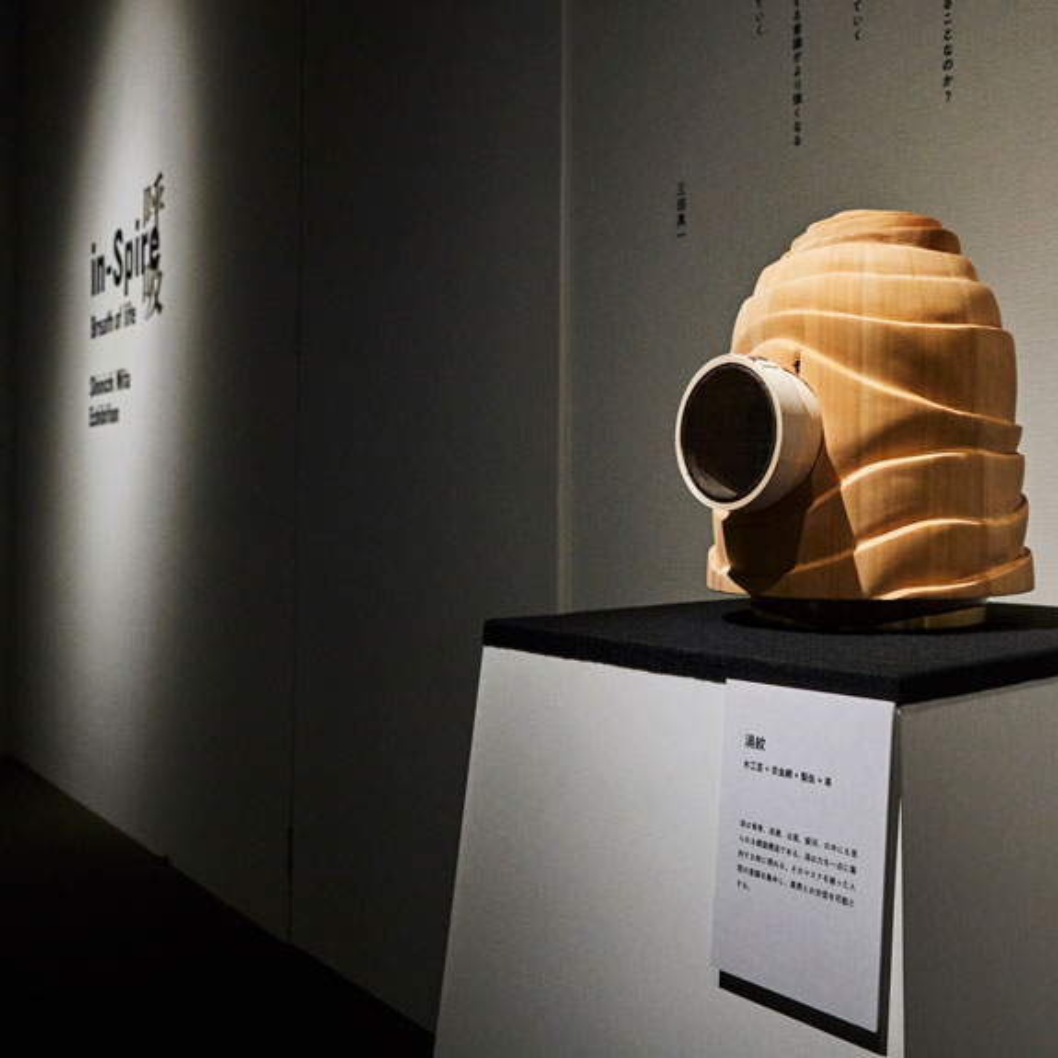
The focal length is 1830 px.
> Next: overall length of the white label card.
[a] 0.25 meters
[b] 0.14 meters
a
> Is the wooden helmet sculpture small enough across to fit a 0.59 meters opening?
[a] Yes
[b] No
a
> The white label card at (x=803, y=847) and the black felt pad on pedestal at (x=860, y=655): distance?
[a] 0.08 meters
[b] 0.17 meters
b
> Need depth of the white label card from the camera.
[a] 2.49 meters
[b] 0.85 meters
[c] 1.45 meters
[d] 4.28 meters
c
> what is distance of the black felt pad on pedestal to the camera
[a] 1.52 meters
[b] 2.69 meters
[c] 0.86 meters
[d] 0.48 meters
a
